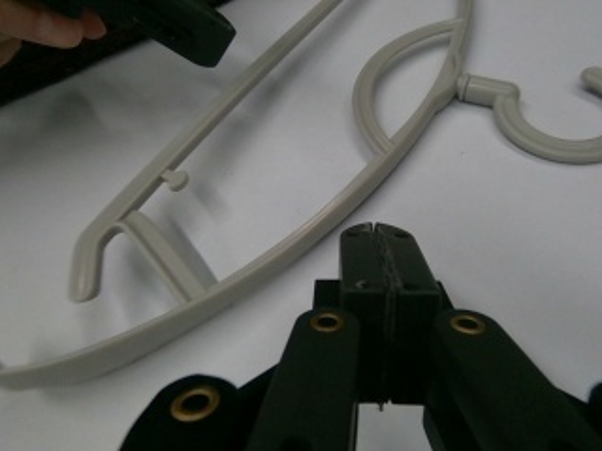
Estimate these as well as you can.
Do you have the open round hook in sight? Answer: yes
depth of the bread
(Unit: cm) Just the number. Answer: not in view
